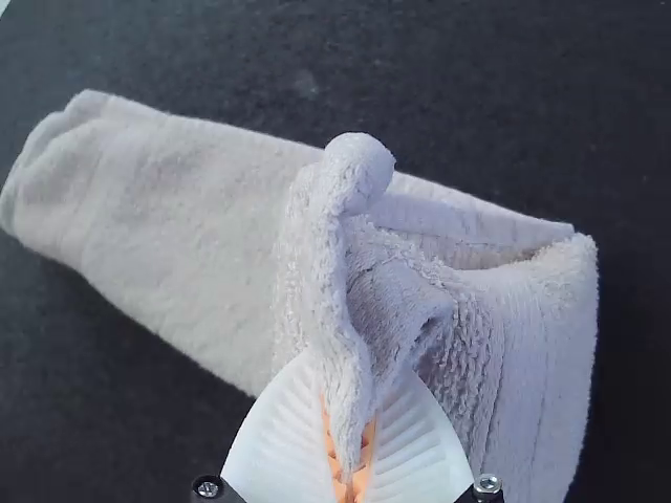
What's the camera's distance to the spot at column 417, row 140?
Around 231 mm.
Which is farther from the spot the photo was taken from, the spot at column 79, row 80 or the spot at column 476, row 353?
The spot at column 79, row 80 is farther.
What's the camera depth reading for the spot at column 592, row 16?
Roughly 212 mm from the viewpoint.
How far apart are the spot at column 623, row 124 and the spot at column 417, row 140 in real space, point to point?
Roughly 87 mm.
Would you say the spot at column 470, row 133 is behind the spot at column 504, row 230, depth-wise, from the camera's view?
yes
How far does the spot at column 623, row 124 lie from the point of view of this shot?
It's about 197 mm away.
